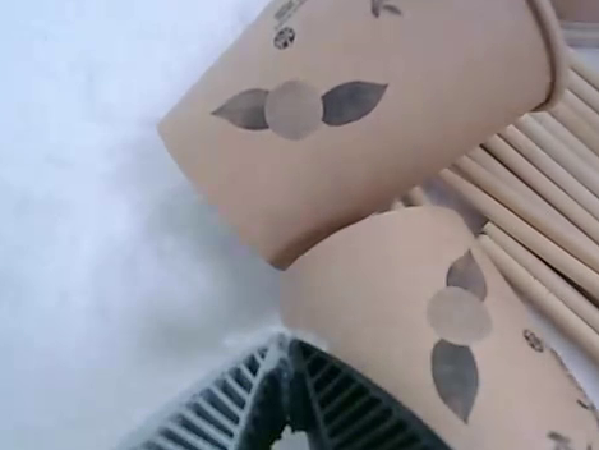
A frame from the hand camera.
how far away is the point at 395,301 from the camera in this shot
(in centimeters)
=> 11.5 centimeters
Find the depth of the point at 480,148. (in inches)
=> 6.6 inches
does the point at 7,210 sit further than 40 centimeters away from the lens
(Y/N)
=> N
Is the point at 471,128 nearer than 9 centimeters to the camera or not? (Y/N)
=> N
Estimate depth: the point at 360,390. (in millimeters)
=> 108 millimeters
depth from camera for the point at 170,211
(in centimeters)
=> 17.4 centimeters
